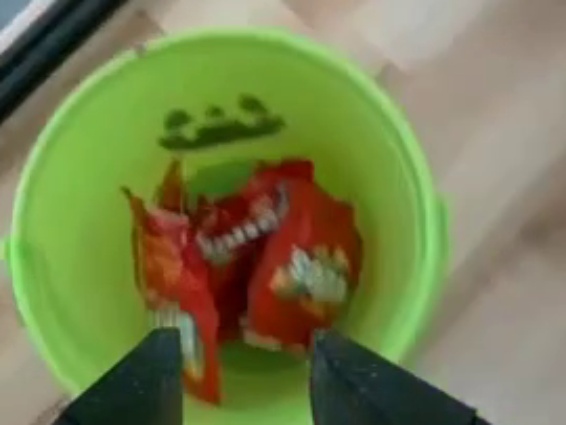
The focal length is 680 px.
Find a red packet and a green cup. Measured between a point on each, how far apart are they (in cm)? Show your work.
Red packet: at (302, 283), depth ≈ 27.2 cm
Green cup: at (233, 97), depth ≈ 28.5 cm
Difference in the image plane ≈ 8.2 cm
Depth difference = 28.5 - 27.2 = 1.3 cm
Distance = √(difference in the image plane² + depth difference²) = √(8.2² + 1.3²) = 8.3 cm
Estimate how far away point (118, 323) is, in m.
0.291
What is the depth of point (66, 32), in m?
0.359
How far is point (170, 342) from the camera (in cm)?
10.1
